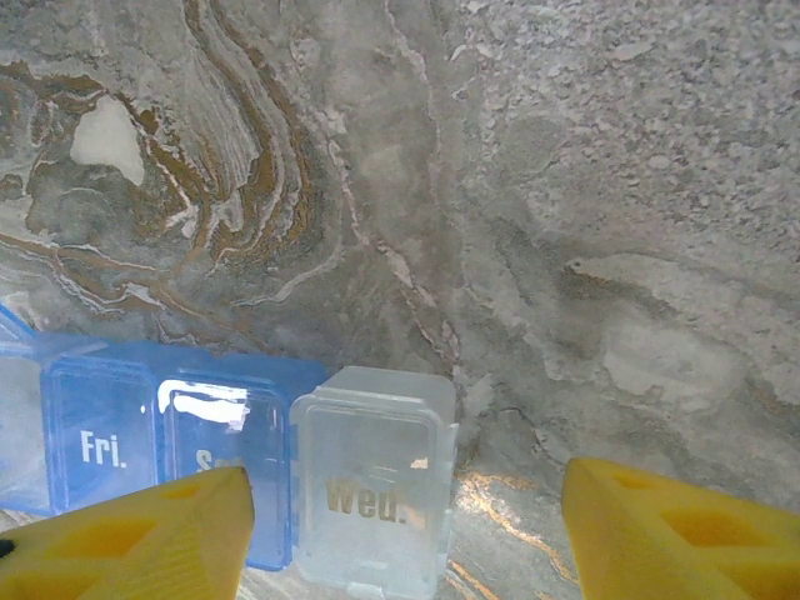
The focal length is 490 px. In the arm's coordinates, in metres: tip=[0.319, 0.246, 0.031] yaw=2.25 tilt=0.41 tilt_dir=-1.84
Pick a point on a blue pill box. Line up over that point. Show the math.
Blue pill box: at (106, 419)
Where the gripper would land: (407, 485)
Error right in the image: about -0.061 m
Error up in the image: about 0.012 m
Image right, in the arm's axes = (cos(yaw), sin(yaw)) = (cos(2.25), sin(2.25)) = (-0.628, 0.778)
Image up, in the arm's axes = (-sin(yaw), cos(yaw)) = (-0.778, -0.628)
Move = error right * image right + error up * image up = -0.061 * (-0.628, 0.778) + 0.012 * (-0.778, -0.628) = (0.029, -0.055) m
New position = tip + move = (0.319, 0.246) + (0.029, -0.055) = (0.348, 0.191) m
Distance to move = sqrt(0.029^2 + (-0.055)^2) = 0.062 m
Lined up before the move (within 0.02 m)? 0.062 >= 0.02, so no
